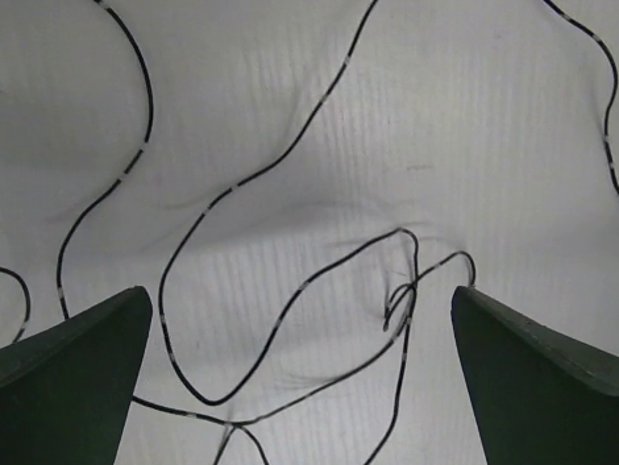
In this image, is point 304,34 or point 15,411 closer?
point 15,411

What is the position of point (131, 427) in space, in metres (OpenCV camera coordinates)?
(-0.071, 0.077, 0.202)

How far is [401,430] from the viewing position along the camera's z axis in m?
0.232

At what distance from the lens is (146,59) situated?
0.543 feet

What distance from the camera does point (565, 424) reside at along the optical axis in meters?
0.085

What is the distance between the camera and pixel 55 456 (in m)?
0.094

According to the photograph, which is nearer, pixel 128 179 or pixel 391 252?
pixel 128 179

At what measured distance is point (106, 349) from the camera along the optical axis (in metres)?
0.116

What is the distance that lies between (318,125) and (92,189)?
0.080 metres

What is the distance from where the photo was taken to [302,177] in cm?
18.8

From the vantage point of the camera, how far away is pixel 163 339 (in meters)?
0.194

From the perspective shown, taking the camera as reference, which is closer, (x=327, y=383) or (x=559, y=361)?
(x=559, y=361)

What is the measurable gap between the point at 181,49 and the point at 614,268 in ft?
0.669

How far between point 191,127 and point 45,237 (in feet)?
0.205

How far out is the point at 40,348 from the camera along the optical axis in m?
0.096

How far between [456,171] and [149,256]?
0.119m

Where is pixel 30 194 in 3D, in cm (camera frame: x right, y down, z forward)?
(-9.2, -1.3, 16.9)

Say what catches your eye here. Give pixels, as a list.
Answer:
- cables (150, 111)
